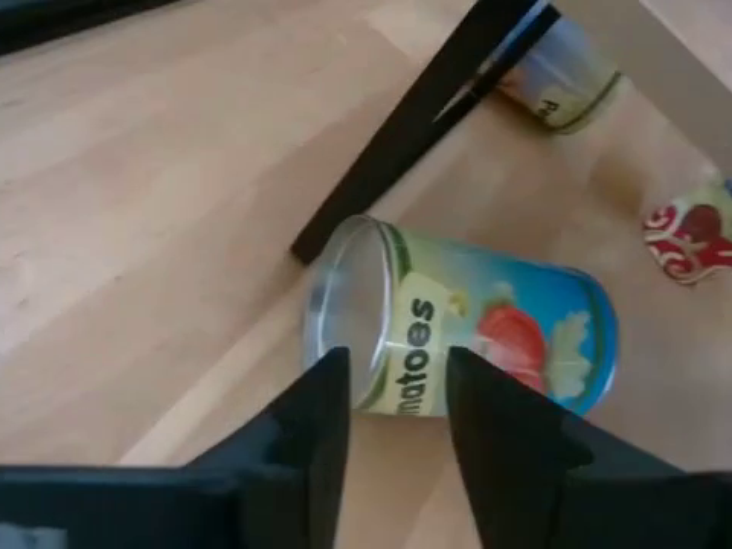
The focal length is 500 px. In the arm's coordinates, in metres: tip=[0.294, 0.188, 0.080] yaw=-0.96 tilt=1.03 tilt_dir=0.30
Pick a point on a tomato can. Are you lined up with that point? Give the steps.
Tomato can: pixel (470, 331)
Going straight down, the gripper lands at: (269, 458)
Offset right in the picture ≈ 0.033 m
Offset up in the picture ≈ 0.022 m
Picture right, in the arm's axes = (cos(yaw), sin(yaw)) = (cos(-0.96), sin(-0.96)) = (0.574, -0.819)
Picture up, in the arm's axes = (-sin(yaw), cos(yaw)) = (0.819, 0.574)
Move = offset right × picture right + offset up × picture up = 0.033 × (0.574, -0.819) + 0.022 × (0.819, 0.574) = (0.037, -0.014) m
New position = tip + move = (0.294, 0.188) + (0.037, -0.014) = (0.331, 0.174) m
Distance to move = √(0.037² + (-0.014)²) = 0.040 m
Lined up (within 0.02 m)? 0.040 ≥ 0.02, so no
